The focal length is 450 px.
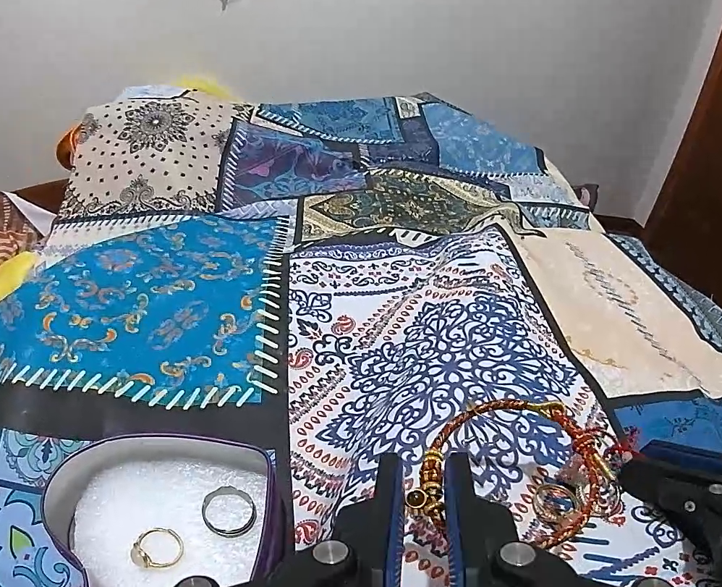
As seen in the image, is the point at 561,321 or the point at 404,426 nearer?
the point at 404,426

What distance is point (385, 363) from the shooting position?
243 mm

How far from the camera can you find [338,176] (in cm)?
64.9

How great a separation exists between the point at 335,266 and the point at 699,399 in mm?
260

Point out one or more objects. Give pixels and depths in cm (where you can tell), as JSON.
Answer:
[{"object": "silver ring", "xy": [229, 509]}, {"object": "gold ring", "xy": [158, 546]}, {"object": "red-and-gold braided bracelet", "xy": [498, 407]}, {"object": "patchwork bedspread", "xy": [150, 309], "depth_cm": 27.2}, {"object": "open jewelry box", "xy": [172, 450], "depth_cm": 16.7}]

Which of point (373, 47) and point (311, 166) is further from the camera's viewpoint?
point (373, 47)

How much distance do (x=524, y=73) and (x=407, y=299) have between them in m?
1.586

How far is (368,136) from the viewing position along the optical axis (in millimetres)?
752

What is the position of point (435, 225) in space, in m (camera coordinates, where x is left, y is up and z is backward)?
(-0.072, 0.068, -0.434)

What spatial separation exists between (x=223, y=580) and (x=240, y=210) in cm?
39.0

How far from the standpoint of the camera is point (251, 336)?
260mm

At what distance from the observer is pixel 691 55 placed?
1487 millimetres

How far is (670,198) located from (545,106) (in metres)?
0.858

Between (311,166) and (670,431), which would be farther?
(311,166)

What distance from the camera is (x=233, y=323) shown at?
267 millimetres

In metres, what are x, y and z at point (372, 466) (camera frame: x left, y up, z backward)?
(-0.004, -0.067, -0.165)

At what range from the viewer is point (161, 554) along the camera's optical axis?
133 millimetres

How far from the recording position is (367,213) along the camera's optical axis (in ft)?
1.460
